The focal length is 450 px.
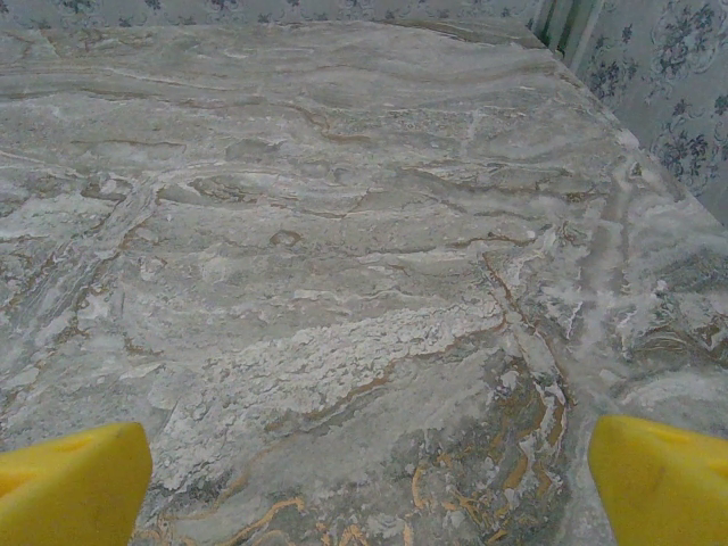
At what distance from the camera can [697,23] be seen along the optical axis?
32.5cm

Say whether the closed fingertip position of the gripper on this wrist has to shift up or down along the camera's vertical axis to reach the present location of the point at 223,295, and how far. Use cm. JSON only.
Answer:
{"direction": "up", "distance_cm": 2.6}

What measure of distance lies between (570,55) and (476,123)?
7.96 inches

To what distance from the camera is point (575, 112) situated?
298 millimetres

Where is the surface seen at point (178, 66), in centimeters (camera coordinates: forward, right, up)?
(31.6, -13.5, 14.8)

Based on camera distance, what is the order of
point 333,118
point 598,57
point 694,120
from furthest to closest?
point 598,57 > point 694,120 > point 333,118

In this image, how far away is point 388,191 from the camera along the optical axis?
0.24 metres

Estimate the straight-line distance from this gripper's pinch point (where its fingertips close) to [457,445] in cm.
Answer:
7.3

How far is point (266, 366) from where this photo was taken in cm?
17.1

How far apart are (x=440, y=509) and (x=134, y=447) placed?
97 mm

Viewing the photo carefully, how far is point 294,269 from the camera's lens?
0.20 metres

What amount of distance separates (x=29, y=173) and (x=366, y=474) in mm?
235

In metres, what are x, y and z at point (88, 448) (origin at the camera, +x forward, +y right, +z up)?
(0.078, -0.050, -0.031)

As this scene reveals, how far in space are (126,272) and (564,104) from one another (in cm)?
29.0

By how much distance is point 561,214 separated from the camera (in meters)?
0.23

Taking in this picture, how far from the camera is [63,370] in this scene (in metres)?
0.17

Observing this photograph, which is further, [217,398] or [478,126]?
[478,126]

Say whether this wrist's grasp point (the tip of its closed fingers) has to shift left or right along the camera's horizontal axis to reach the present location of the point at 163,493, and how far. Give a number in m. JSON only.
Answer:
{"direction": "left", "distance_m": 0.066}

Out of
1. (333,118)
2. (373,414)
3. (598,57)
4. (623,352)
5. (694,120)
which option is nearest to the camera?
(373,414)

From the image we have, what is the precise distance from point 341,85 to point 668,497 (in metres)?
0.29

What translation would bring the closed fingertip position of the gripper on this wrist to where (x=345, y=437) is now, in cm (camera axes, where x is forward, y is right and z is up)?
(6.1, -0.8, -2.2)

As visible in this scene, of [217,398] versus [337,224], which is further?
[337,224]

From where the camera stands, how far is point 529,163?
26.0cm

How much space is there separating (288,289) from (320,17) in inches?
10.92

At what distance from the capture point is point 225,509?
13.9 centimetres

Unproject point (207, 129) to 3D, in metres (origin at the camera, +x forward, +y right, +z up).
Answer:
(0.268, -0.096, 0.087)
